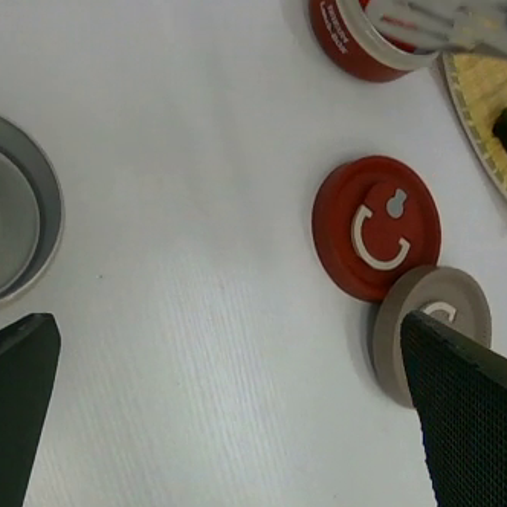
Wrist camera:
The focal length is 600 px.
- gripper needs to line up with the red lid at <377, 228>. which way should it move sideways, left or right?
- right
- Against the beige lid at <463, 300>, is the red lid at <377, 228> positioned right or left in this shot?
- left
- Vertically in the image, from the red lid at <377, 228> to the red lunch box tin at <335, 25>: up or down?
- up
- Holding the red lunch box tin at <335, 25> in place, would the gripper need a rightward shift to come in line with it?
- yes
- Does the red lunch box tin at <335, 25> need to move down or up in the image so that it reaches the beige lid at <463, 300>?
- down
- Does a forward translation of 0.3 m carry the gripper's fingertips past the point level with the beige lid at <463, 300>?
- yes
